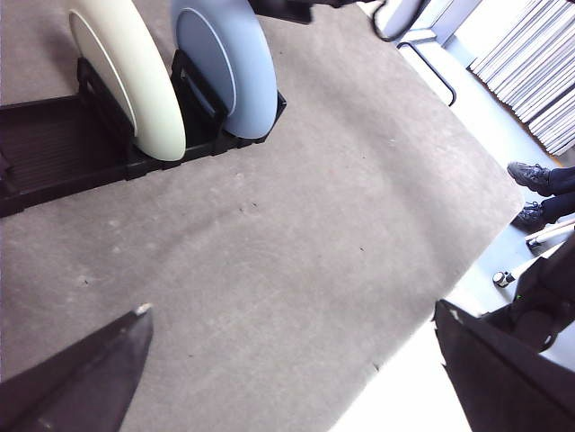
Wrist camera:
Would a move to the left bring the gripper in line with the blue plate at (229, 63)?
yep
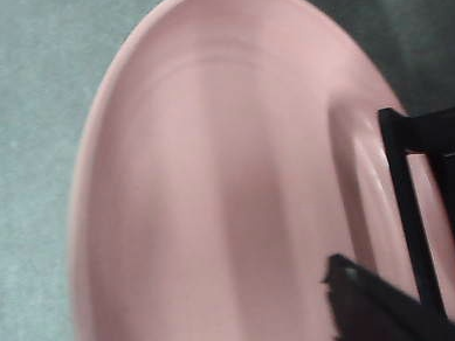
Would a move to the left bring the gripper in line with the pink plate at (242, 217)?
nope
